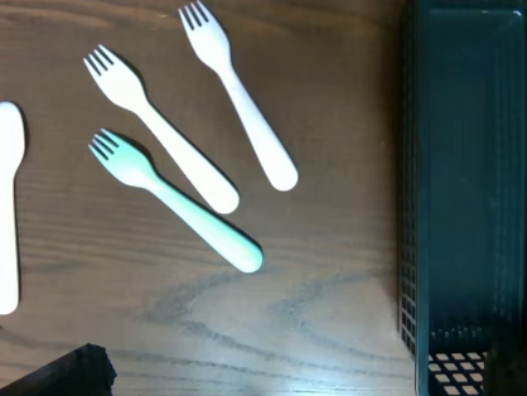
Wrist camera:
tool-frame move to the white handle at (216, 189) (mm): 58 to the left, 42 down, 221 forward
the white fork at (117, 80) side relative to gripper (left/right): left
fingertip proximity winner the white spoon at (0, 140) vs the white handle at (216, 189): white handle
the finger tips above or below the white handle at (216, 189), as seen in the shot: below
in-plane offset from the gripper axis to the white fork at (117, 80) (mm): 131 to the left, 35 up
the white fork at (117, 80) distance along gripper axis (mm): 250
